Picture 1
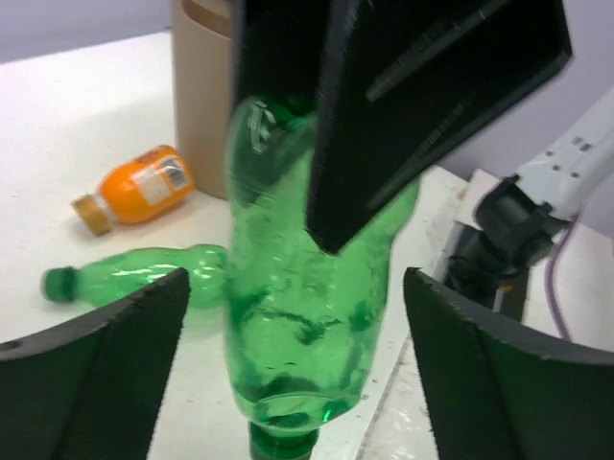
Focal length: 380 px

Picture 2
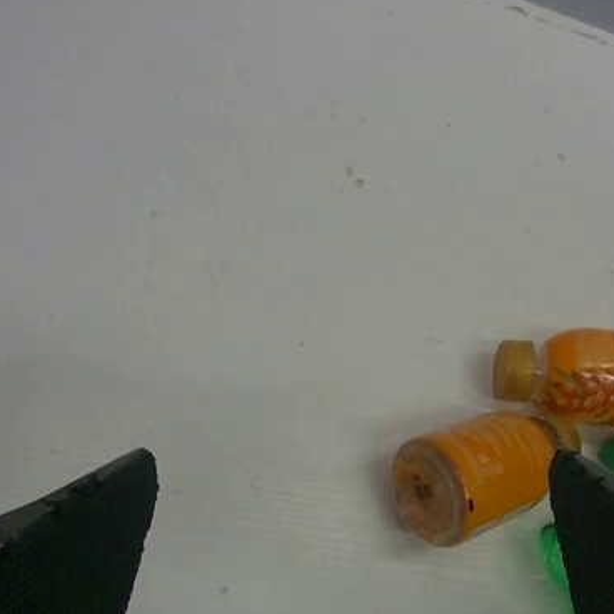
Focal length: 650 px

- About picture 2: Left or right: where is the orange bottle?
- Right
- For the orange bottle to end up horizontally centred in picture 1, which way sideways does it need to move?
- Right
